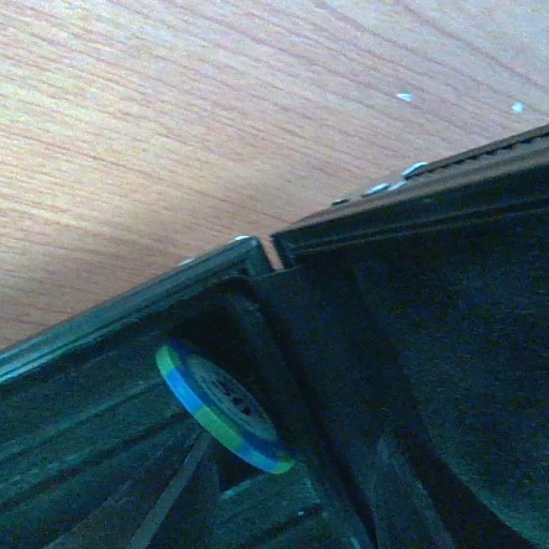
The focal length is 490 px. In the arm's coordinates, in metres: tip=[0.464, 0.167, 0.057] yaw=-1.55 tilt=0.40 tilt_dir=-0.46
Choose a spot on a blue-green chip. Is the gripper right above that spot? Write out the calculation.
Blue-green chip: at (221, 409)
Spot straight below the gripper: (284, 425)
Offset right in the picture ≈ -0.014 m
Offset up in the picture ≈ 0.004 m
Picture right, in the arm's axes = (cos(yaw), sin(yaw)) = (cos(-1.55), sin(-1.55)) = (0.021, -1.000)
Picture up, in the arm's axes = (-sin(yaw), cos(yaw)) = (1.000, 0.021)
Move = offset right · picture right + offset up · picture up = -0.014 · (0.021, -1.000) + 0.004 · (1.000, 0.021) = (0.004, 0.014) m
New position = tip + move = (0.464, 0.167) + (0.004, 0.014) = (0.468, 0.181) m
Distance to move = √(0.004² + 0.014²) = 0.015 m
Lined up (within 0.02 m)? 0.015 < 0.02, so yes
